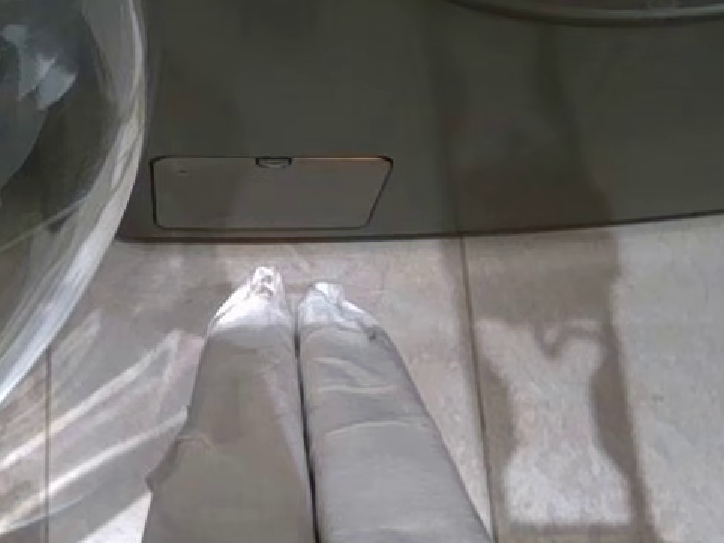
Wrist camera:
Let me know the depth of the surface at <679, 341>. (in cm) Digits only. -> 82.7
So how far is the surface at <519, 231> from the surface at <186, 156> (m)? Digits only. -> 0.303
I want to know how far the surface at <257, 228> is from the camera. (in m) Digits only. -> 0.765
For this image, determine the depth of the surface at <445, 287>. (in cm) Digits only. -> 81.1
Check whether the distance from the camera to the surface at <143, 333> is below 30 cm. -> no
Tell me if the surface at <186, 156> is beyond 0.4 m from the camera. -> yes
